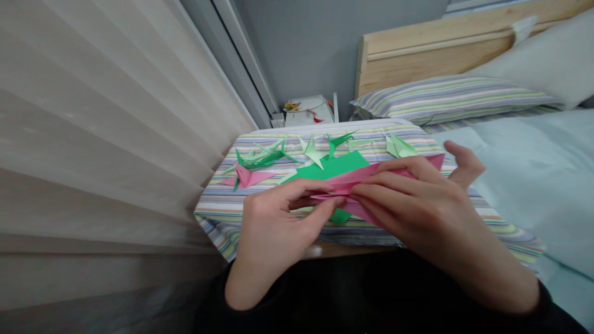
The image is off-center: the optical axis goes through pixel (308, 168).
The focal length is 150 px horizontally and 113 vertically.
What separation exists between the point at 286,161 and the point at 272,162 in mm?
34

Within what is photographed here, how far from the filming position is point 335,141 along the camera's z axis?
13.46 inches

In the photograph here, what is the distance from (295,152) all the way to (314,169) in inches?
3.24

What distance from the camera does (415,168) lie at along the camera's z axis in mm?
129

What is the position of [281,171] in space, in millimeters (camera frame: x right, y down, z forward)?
(-57, 8, 315)

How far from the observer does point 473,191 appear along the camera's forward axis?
0.227 m

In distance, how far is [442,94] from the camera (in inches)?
23.00

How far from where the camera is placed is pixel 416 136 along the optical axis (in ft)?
1.133

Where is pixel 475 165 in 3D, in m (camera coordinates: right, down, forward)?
(0.143, -0.004, 0.126)

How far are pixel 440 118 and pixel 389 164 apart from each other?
73.2 cm

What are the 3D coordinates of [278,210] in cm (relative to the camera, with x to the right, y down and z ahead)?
(-2.4, 4.5, 11.9)

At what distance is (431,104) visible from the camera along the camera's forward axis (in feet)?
1.897

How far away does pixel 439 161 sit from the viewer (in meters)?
0.145

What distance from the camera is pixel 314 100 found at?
2.919 ft

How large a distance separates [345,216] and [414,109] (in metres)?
0.644

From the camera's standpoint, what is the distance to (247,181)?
1.006ft

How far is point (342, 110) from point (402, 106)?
0.608m
